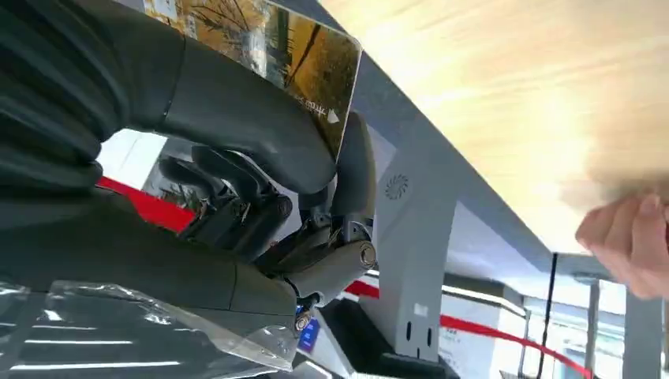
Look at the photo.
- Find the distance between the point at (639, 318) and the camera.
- 2.256 m.
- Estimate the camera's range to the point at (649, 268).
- 0.224 m.
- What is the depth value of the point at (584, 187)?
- 0.281 m.
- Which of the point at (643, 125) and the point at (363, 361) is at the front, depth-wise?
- The point at (643, 125).
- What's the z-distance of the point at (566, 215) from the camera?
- 0.339 m.
